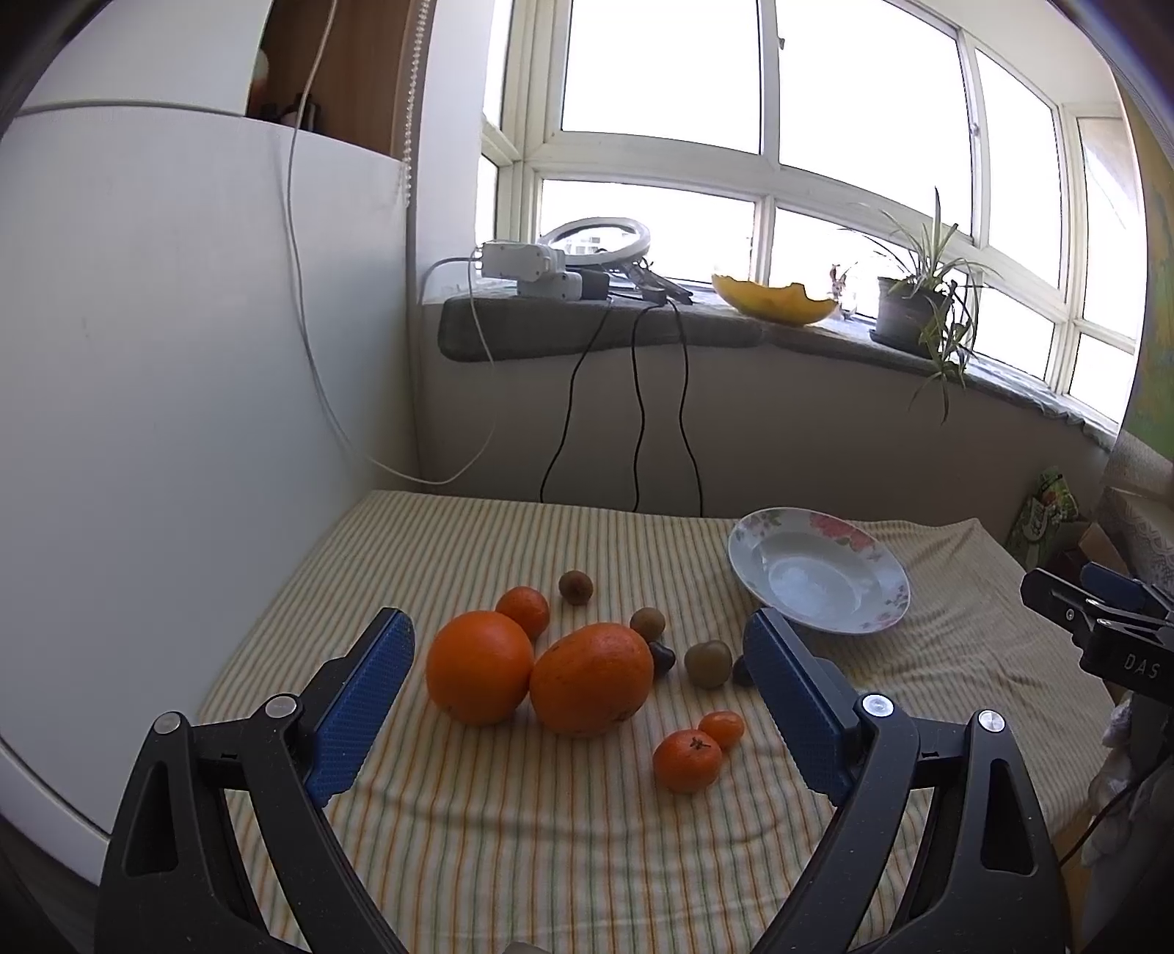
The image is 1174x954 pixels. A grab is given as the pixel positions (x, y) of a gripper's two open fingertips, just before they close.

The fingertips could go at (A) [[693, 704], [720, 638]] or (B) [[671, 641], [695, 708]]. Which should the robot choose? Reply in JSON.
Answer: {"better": "A", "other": "slips"}

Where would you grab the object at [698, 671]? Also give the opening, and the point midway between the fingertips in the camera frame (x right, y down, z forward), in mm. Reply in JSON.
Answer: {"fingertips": [[670, 637], [745, 702]], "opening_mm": 75, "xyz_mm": [88, 124, 282]}

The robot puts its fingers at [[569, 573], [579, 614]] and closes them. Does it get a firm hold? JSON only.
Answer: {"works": true}

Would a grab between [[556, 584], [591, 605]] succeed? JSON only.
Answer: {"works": true}

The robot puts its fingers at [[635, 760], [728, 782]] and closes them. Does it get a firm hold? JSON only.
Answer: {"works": true}

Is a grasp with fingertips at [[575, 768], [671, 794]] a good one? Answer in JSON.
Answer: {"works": false, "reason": "finger_hits_object"}

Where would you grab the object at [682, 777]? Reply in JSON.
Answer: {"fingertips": [[622, 766], [740, 767]]}

